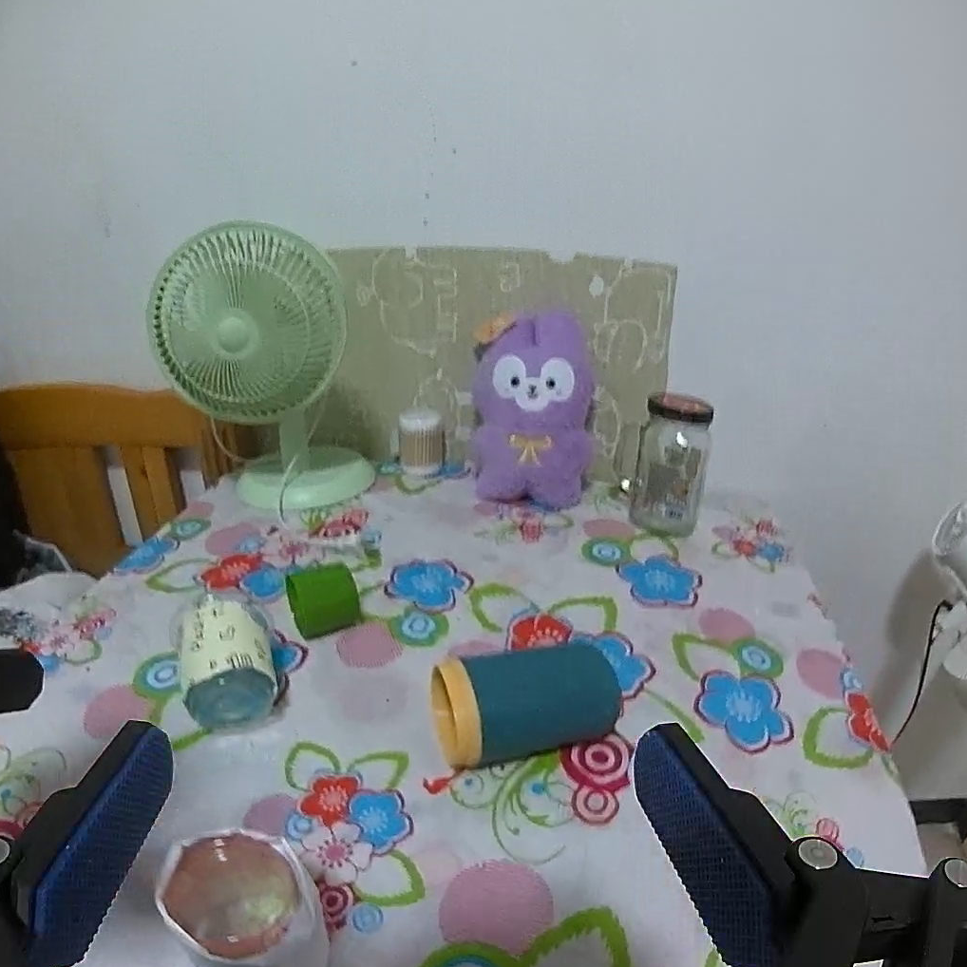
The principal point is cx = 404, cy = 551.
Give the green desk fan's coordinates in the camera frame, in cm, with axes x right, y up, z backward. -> (-15.1, 24.9, -51.2)
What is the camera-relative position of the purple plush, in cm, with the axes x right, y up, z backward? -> (14.7, 19.9, -61.2)
